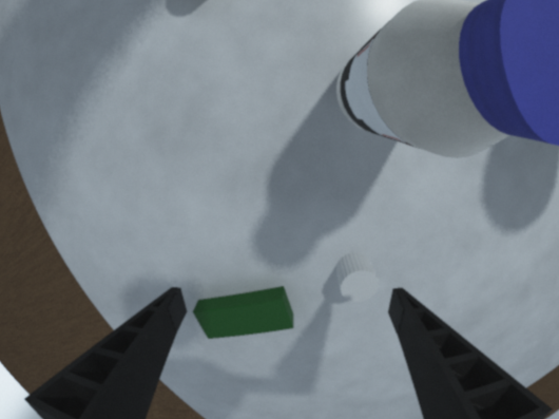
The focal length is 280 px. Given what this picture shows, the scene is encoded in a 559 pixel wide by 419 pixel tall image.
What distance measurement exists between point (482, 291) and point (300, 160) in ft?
0.61

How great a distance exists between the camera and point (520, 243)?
167mm

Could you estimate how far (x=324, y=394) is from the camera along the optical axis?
23.4 cm

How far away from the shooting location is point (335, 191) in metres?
0.17

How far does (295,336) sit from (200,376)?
0.376 feet

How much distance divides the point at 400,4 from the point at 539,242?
21.9 cm

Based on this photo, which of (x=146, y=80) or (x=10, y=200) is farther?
(x=10, y=200)

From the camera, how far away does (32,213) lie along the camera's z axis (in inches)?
42.35

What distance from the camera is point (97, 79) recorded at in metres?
0.15

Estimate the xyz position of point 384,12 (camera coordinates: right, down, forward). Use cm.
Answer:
(5.8, -11.4, 12.6)

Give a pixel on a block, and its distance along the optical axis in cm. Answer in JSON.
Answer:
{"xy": [245, 313], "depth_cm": 18.1}

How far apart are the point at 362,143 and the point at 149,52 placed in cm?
14.3

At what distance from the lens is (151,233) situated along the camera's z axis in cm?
18.4

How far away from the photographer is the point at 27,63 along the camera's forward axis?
0.14 meters

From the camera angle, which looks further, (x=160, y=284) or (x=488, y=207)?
(x=160, y=284)

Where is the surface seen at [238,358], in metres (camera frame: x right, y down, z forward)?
(-0.037, 0.130, 0.220)

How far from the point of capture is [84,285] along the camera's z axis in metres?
0.21

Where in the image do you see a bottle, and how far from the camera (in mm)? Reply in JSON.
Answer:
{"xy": [498, 65], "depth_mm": 29}
